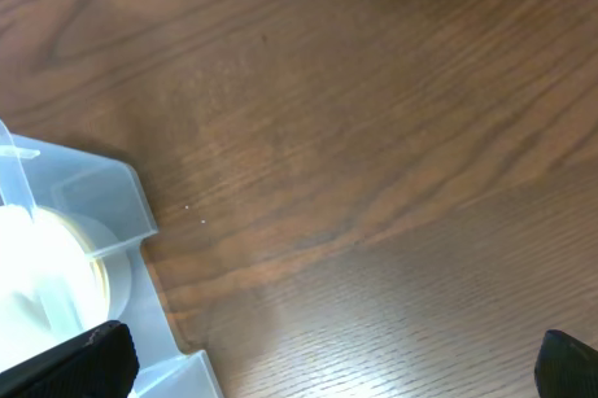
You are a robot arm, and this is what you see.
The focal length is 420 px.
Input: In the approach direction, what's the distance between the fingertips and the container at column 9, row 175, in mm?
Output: I'd say 126 mm.
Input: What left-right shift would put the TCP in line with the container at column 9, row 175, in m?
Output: Probably 0.163 m to the left.
